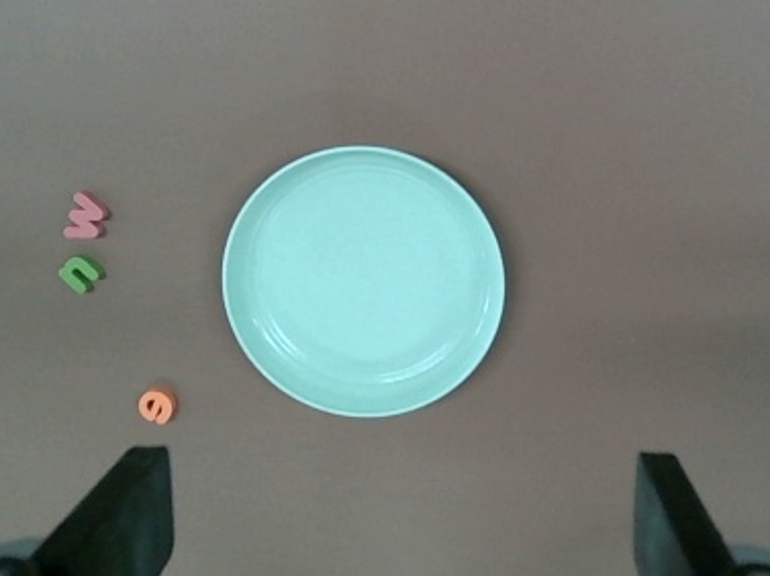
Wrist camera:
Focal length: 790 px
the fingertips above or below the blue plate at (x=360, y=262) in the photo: below
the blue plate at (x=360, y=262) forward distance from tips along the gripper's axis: 16 inches
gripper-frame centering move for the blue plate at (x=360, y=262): left: 2 inches, down: 2 inches
